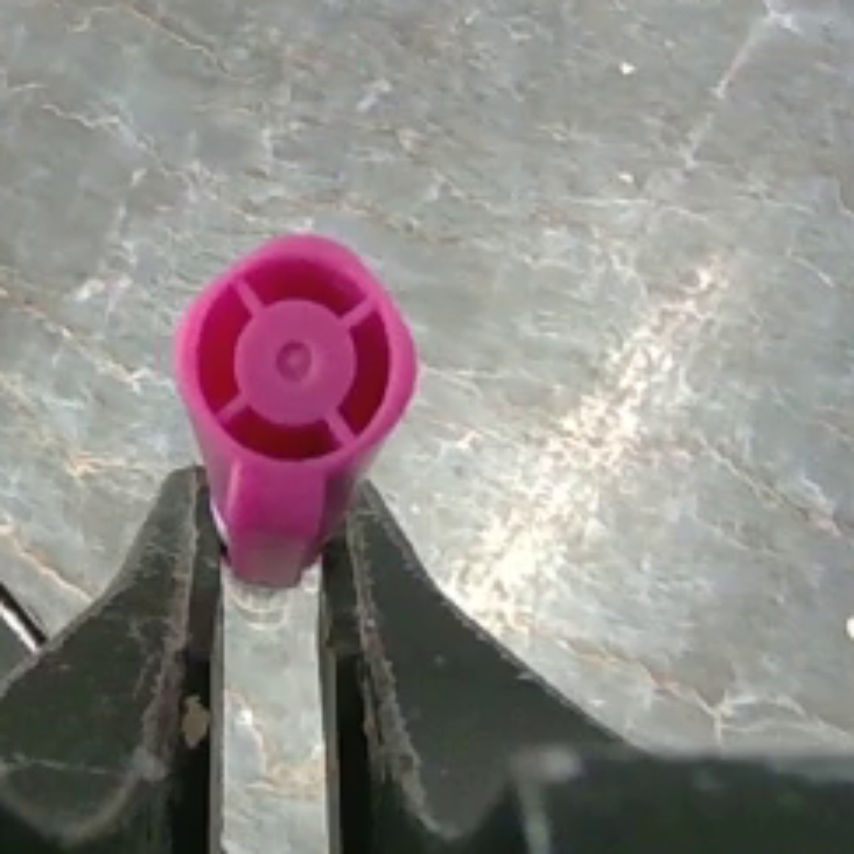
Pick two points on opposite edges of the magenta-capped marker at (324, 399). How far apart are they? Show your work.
Real size ≈ 1.4 cm
Edges: (197, 436), (415, 374)
Size in pixels = √((415 − 197)² + (436 − 374)²) = 227 px
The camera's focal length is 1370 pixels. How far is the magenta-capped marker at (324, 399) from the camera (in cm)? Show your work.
Depth = focal length × real size / size in pixels = 1370 × 1.4 / 227 = 8.4 cm
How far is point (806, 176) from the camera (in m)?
0.298
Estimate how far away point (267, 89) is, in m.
0.375
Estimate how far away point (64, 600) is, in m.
0.391
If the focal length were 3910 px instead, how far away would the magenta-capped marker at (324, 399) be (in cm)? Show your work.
Depth = focal length × real size / size in pixels = 3910 × 1.4 / 227 = 24.1 cm
